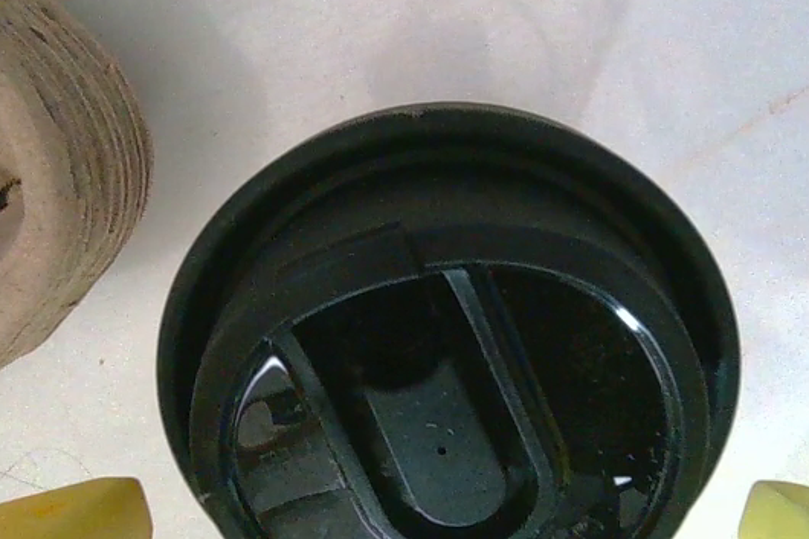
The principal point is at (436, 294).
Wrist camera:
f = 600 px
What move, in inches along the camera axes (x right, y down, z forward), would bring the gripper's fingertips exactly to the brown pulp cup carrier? (-2.9, -2.5, 0.8)
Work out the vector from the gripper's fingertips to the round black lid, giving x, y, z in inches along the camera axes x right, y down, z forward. (0.0, -1.0, -0.4)
